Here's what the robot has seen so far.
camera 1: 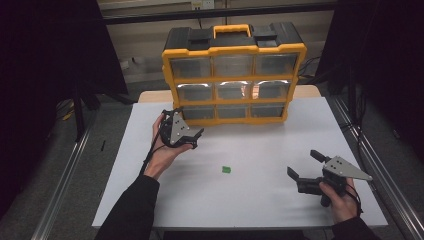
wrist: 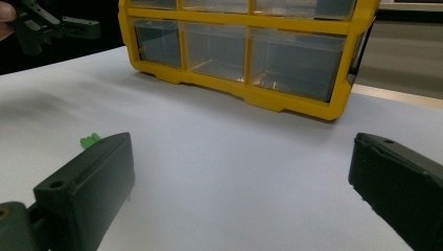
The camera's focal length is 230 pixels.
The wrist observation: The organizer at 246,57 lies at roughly 315mm from the camera.
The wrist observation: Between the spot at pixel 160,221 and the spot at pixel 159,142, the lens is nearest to the spot at pixel 160,221.
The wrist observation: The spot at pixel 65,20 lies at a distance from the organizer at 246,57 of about 228mm.
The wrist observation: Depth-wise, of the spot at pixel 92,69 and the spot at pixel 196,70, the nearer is the spot at pixel 196,70.
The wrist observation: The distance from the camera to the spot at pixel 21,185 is 207mm.
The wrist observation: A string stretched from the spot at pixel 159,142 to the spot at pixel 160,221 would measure 102mm.
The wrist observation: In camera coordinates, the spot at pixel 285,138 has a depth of 262mm.
